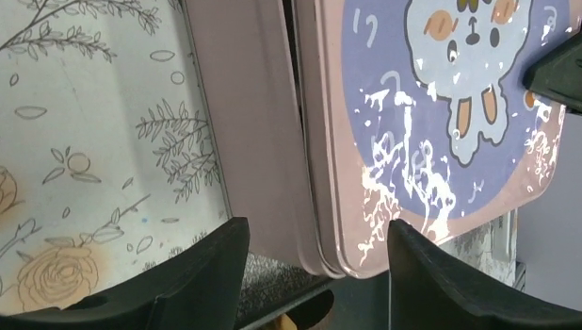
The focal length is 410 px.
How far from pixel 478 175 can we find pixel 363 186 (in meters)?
0.09

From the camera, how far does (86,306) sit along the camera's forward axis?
71 millimetres

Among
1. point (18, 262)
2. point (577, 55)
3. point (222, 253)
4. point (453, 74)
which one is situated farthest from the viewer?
point (577, 55)

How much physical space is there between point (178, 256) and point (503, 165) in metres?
0.20

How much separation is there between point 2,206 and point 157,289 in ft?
0.30

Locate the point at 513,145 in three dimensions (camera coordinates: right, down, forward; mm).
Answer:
(131, -11, 226)

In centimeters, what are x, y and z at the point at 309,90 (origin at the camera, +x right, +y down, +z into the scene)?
(0.7, -2.9, 15.5)

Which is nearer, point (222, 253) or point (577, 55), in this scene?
point (222, 253)

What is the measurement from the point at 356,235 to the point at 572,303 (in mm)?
782

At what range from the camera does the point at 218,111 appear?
19.2cm

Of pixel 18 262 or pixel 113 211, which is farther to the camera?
pixel 113 211

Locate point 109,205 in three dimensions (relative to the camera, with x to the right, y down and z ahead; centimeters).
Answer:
(-7.2, 1.6, 16.7)

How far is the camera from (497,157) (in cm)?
22.1

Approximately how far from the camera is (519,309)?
0.06 meters

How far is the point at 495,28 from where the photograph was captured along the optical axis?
0.20 meters

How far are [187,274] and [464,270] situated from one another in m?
0.06

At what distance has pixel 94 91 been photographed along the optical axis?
160 mm

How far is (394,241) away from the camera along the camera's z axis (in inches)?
5.06

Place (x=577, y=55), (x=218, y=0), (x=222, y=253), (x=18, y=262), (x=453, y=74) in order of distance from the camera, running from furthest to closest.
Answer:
(x=577, y=55)
(x=453, y=74)
(x=218, y=0)
(x=18, y=262)
(x=222, y=253)

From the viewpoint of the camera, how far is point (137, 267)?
7.00 inches

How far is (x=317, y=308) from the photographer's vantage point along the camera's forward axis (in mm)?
246

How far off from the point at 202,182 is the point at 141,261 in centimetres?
4.5

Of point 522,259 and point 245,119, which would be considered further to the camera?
point 522,259
